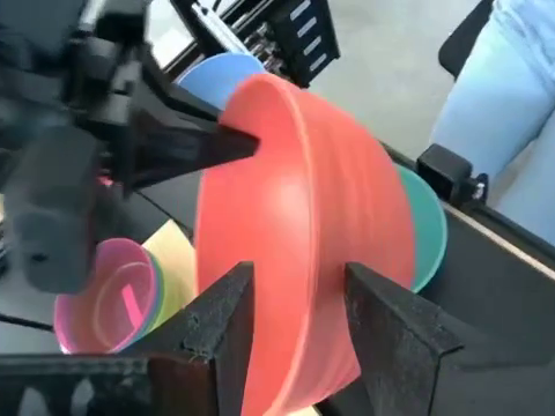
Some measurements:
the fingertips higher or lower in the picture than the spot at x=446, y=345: Higher
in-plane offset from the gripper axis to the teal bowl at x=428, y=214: Right by 139 mm, down by 65 mm
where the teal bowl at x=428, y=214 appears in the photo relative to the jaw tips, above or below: Above
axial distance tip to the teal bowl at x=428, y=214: 228 mm
